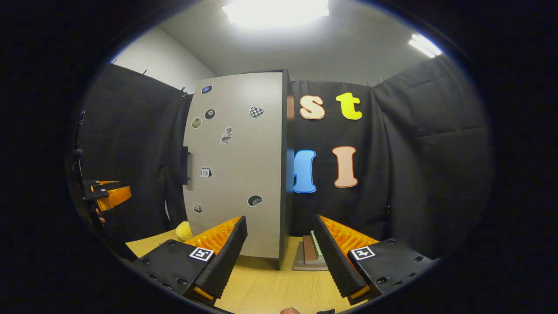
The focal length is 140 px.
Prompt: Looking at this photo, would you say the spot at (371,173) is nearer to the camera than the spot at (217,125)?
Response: No

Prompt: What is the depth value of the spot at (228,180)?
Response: ~41.8 cm

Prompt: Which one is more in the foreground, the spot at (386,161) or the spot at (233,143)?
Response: The spot at (233,143)

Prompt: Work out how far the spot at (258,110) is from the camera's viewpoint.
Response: ~40.3 cm

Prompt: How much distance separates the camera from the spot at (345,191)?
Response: ~90.3 cm

